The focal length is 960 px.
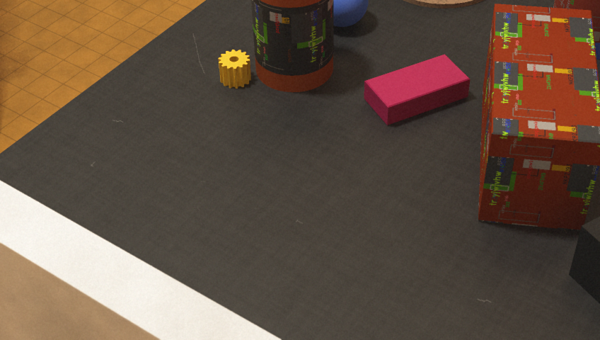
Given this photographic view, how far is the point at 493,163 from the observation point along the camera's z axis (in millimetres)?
557

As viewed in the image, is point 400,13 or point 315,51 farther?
point 400,13

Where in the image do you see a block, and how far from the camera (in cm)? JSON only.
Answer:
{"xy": [416, 89], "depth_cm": 65.8}

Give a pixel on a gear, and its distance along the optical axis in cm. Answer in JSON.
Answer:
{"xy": [235, 69], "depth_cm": 67.9}

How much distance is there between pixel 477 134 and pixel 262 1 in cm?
17.0

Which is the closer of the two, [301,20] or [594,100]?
[594,100]

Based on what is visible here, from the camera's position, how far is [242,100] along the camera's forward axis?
2.232ft

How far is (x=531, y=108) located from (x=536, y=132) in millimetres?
20

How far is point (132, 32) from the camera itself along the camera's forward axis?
1.943 m

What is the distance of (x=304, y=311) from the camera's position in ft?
1.784

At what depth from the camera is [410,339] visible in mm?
528

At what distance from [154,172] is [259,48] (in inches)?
4.68

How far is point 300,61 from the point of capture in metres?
0.668

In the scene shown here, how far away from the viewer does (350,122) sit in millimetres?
661

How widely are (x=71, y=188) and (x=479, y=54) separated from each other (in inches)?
12.24

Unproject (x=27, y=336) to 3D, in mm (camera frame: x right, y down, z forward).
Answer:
(-100, 61, 354)

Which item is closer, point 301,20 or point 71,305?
point 71,305

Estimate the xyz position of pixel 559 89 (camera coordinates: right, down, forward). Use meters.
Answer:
(0.153, -0.047, 0.567)

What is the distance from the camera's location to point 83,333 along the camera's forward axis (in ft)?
1.046

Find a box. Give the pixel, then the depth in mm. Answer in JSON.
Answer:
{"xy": [539, 117], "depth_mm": 549}
